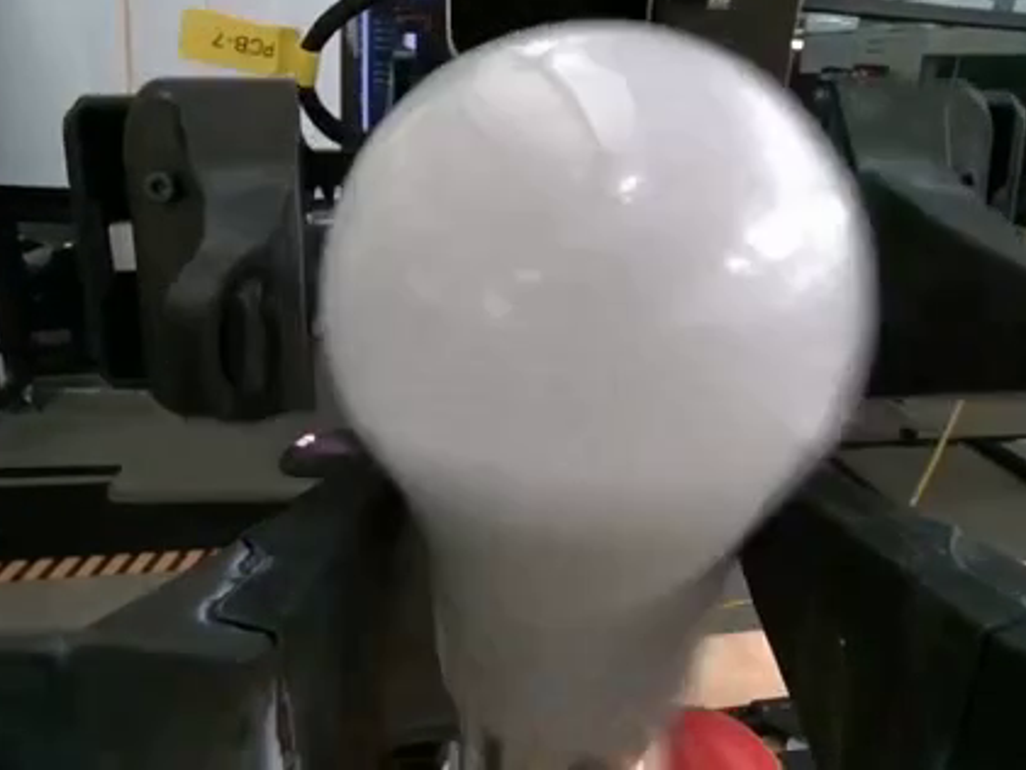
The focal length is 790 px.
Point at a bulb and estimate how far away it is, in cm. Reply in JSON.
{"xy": [600, 286], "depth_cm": 6.7}
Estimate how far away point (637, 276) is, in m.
0.066
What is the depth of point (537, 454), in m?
0.068
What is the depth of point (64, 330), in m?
3.135
